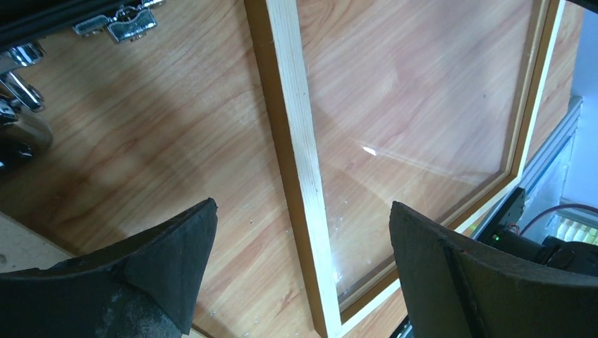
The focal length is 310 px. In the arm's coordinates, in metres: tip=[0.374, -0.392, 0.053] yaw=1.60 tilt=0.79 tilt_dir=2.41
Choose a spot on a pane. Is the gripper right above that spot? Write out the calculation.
Pane: pixel (414, 61)
Going straight down, the gripper lands at: (262, 181)
Gap right in the image ≈ 0.127 m
Gap up in the image ≈ 0.068 m
Image right, in the arm's axes = (cos(yaw), sin(yaw)) = (cos(1.60), sin(1.60)) = (-0.029, 1.000)
Image up, in the arm's axes = (-sin(yaw), cos(yaw)) = (-1.000, -0.029)
Move = gap right · image right + gap up · image up = 0.127 · (-0.029, 1.000) + 0.068 · (-1.000, -0.029) = (-0.072, 0.125) m
New position = tip + move = (0.374, -0.392) + (-0.072, 0.125) = (0.302, -0.267) m
Length of the move = √((-0.072)² + 0.125²) = 0.144 m
Lined up (within 0.02 m)? 0.144 ≥ 0.02, so no
